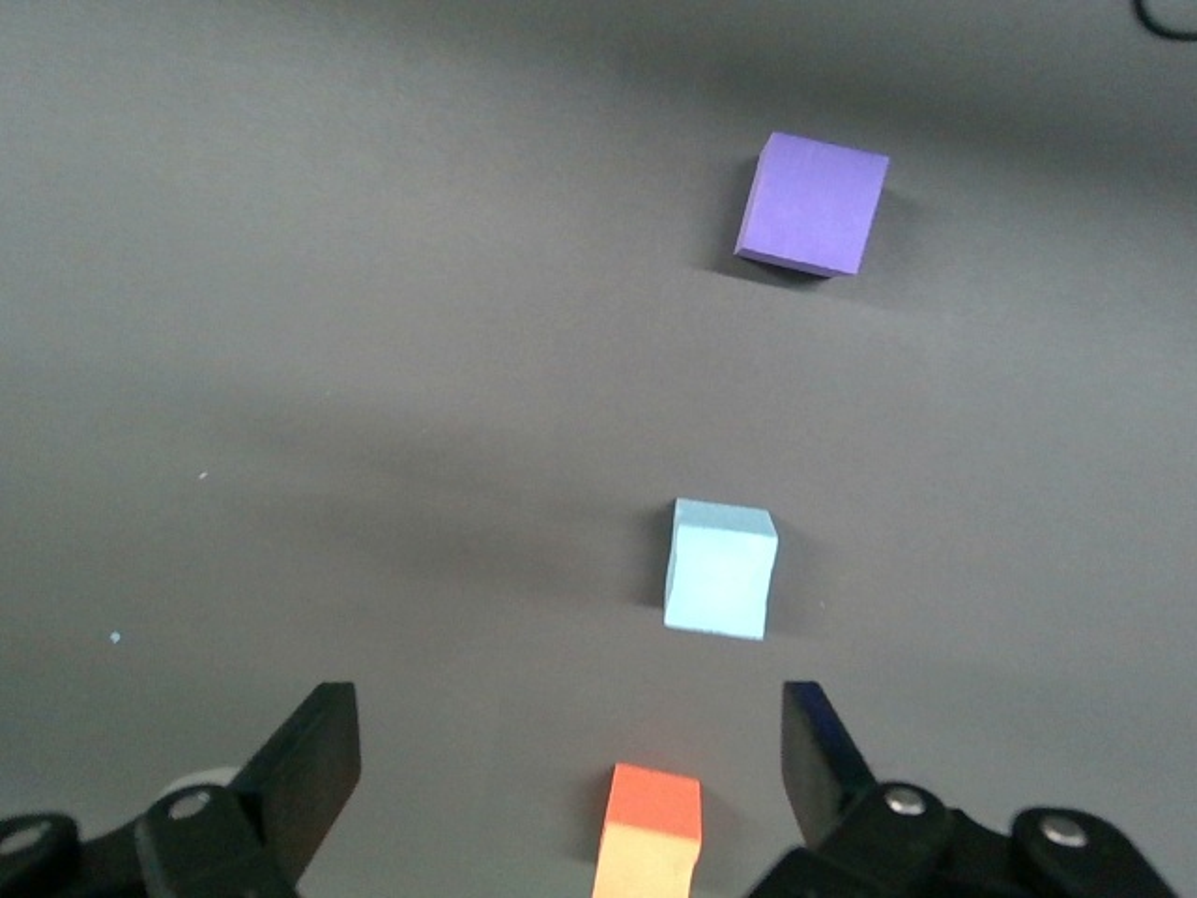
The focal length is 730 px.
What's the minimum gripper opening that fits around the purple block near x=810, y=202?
6.4 cm
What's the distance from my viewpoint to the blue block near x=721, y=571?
40.1 cm
